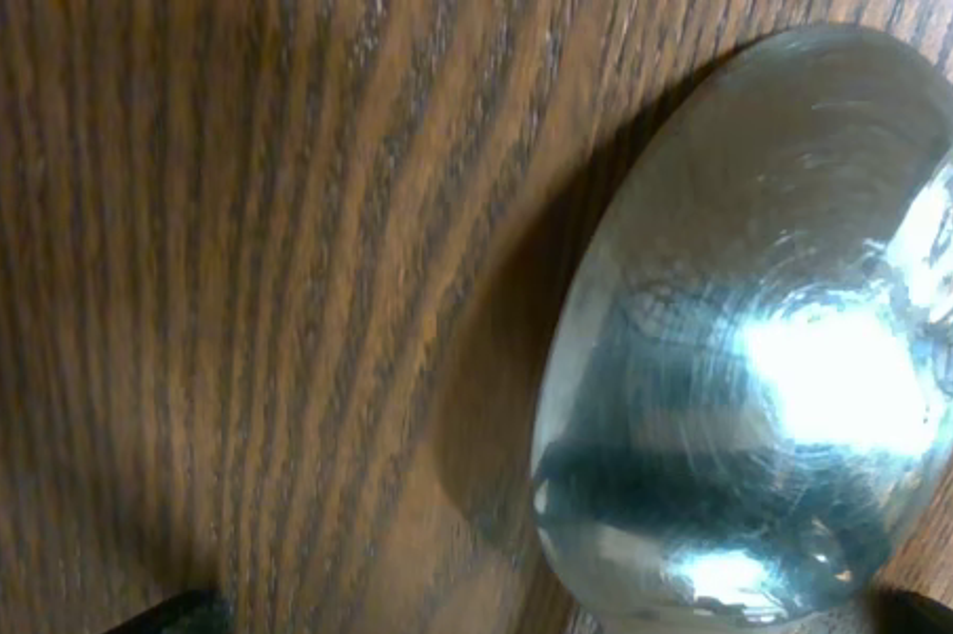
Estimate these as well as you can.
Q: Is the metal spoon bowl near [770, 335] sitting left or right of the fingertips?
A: right
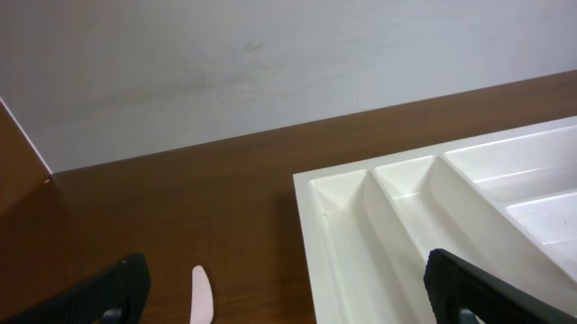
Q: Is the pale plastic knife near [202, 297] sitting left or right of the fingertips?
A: left
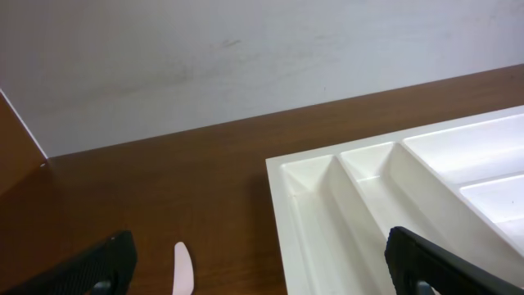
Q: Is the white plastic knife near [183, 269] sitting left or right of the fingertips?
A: left
